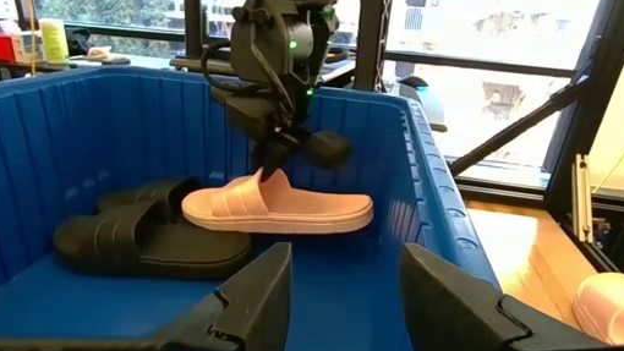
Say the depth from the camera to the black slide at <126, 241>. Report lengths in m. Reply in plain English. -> Seen from the camera, the black slide at <126, 241> lies at a depth of 0.44m.
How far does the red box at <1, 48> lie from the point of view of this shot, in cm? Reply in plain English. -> From where the picture was taken, the red box at <1, 48> is about 210cm away.
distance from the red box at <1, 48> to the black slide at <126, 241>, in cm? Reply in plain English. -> The distance of the red box at <1, 48> from the black slide at <126, 241> is about 236cm.
